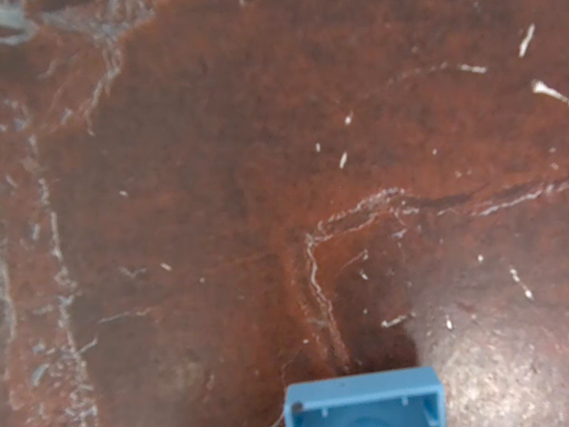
How far away does point <135, 333> sit from the point where this was shot? In inches, please. No need to be exact. Leave out the unit. Answer: 4
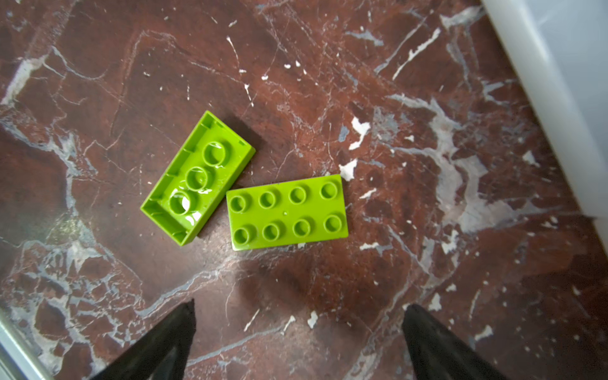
How far away does point <338, 158> sit from the point where this was shot? In inches, please. No need to be exact. Leave out the unit. Answer: 5
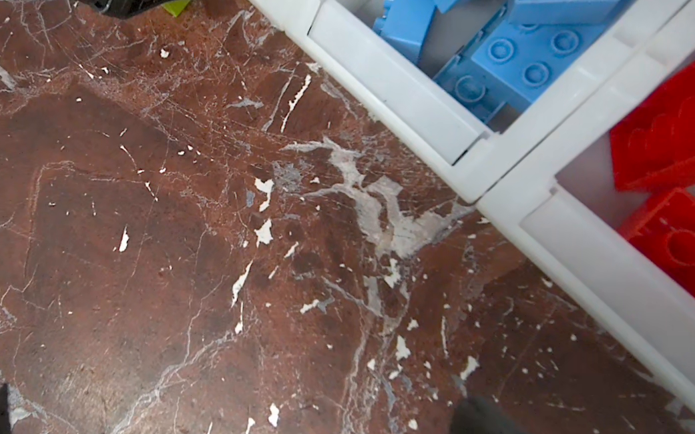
How far away does point <330, 269> sit from the point where this was shot? In inches, please. No need to be exact. Leave out the unit. Answer: 9
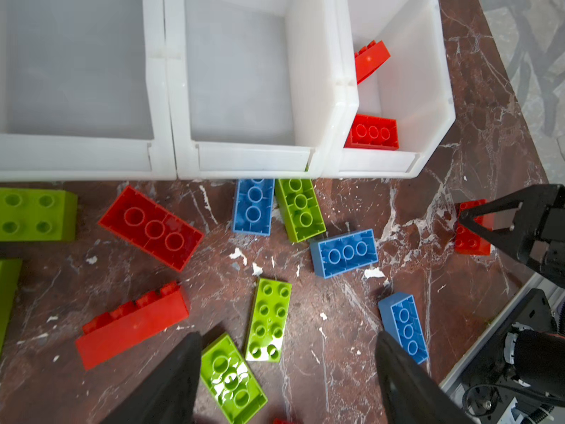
How far away does point <195, 160> sit from the point where this was shot? In inches, please. No need to be exact. Leave out the unit. Answer: 7
